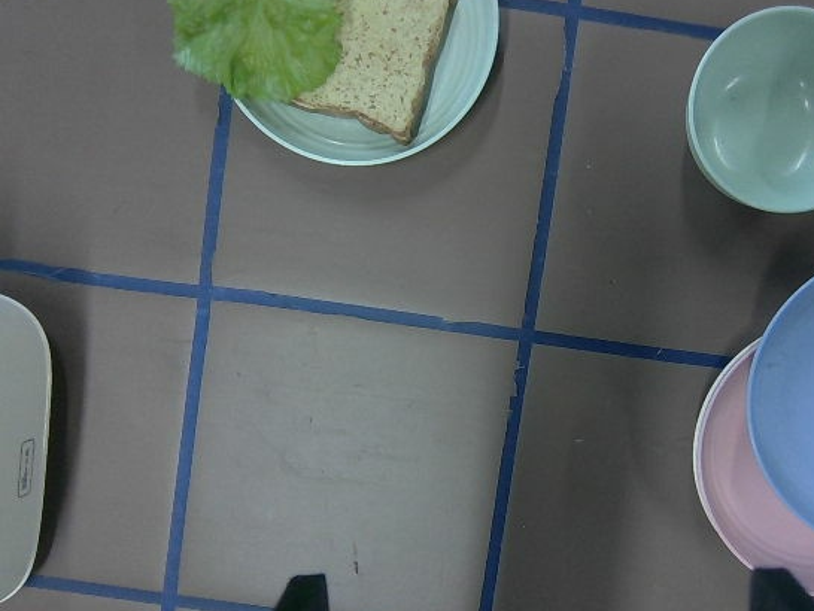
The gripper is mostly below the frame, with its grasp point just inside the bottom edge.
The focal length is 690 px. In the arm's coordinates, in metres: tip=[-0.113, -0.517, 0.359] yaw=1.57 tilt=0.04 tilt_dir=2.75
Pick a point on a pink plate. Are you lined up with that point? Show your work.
Pink plate: pixel (755, 499)
Spot straight below the gripper: (489, 383)
Gap right in the picture ≈ 0.201 m
Gap up in the picture ≈ -0.091 m
Picture right, in the arm's axes = (cos(yaw), sin(yaw)) = (cos(1.57), sin(1.57)) = (0.001, 1.000)
Picture up, in the arm's axes = (-sin(yaw), cos(yaw)) = (-1.000, 0.001)
Move = gap right × picture right + gap up × picture up = 0.201 × (0.001, 1.000) + (-0.091) × (-1.000, 0.001) = (0.091, 0.201) m
New position = tip + move = (-0.113, -0.517) + (0.091, 0.201) = (-0.022, -0.316) m
Length of the move = √(0.091² + 0.201²) = 0.221 m
Lined up (within 0.02 m)? 0.221 ≥ 0.02, so no
